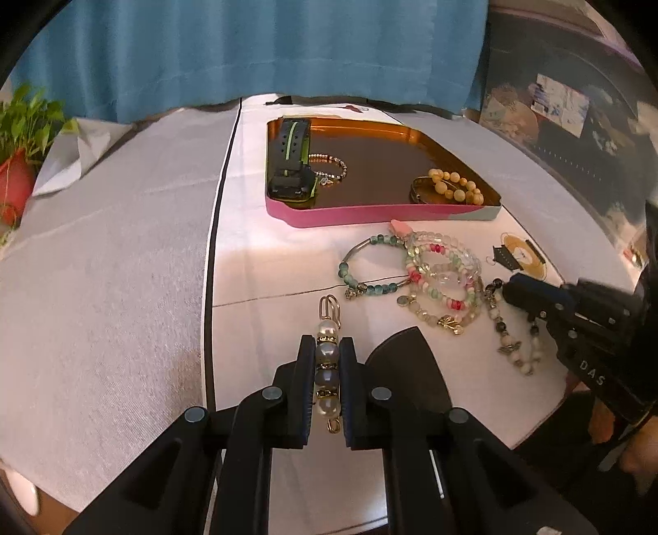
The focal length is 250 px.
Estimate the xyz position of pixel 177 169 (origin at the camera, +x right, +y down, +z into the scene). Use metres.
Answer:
(-0.191, -0.140, 0.259)

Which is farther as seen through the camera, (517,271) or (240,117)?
(240,117)

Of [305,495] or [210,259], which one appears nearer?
[305,495]

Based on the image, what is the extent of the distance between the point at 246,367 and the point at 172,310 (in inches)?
2.50

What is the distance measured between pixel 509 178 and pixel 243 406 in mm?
472

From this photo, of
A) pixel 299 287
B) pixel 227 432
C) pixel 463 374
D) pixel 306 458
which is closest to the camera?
pixel 227 432

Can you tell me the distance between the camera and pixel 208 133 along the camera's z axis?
0.344 meters

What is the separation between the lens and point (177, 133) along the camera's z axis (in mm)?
356

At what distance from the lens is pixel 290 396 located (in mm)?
78

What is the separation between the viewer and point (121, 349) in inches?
4.56

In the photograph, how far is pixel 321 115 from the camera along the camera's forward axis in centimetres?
41.5

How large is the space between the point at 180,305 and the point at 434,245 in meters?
0.179

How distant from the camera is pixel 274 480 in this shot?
86mm

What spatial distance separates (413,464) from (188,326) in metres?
0.135

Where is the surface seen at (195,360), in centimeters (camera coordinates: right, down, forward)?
(-7.2, 4.4, 12.0)

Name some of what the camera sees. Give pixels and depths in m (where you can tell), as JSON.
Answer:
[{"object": "teal bead bracelet", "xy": [370, 266]}, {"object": "gold clasp", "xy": [328, 362], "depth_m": 0.110}]

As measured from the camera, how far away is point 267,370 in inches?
4.78

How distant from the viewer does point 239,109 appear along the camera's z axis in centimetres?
44.6
